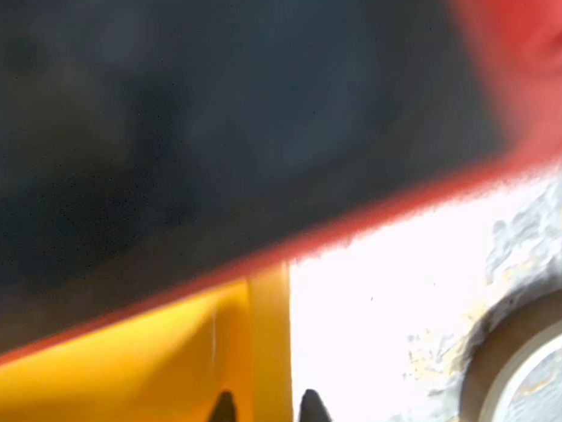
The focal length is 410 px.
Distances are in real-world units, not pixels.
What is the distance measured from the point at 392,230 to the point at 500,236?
0.039 m

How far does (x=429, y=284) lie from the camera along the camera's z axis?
153 millimetres

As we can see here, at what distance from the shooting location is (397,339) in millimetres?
157

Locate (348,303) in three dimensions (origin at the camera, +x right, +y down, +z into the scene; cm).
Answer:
(2.5, 3.2, 15.4)

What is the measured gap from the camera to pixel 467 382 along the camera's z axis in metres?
0.157

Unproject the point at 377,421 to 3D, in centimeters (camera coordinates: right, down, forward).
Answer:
(3.8, 7.6, 16.4)

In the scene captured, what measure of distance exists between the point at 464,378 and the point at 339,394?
48mm

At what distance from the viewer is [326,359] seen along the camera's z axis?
15.9 centimetres

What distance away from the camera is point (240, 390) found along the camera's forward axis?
151 millimetres

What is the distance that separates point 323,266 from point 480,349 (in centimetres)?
6.6

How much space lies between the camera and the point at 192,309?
0.149 meters

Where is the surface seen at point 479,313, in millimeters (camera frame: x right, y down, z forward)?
(73, 35, 154)

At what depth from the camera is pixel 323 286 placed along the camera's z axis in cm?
15.3

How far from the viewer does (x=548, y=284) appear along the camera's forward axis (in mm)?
152

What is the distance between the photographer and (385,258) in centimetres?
15.1
